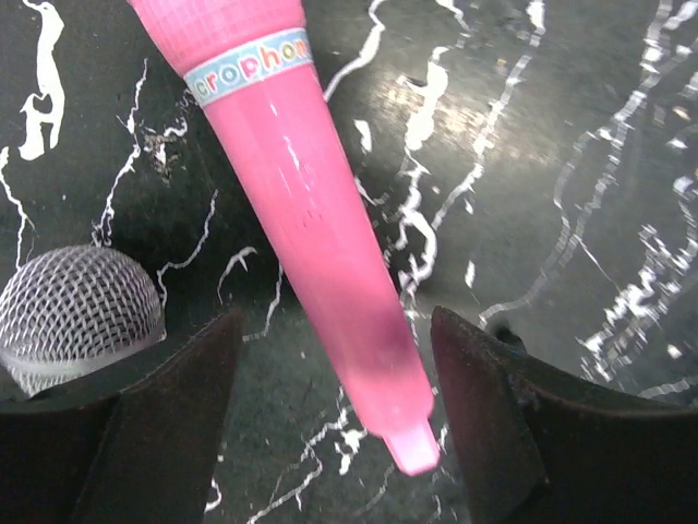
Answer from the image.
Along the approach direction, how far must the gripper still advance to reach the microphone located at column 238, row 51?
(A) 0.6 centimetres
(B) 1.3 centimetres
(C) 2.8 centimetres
C
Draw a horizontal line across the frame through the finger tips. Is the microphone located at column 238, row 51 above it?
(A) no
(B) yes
B
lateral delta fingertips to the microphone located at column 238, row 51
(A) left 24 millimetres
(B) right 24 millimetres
A
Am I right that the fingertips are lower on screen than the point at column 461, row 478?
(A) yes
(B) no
B
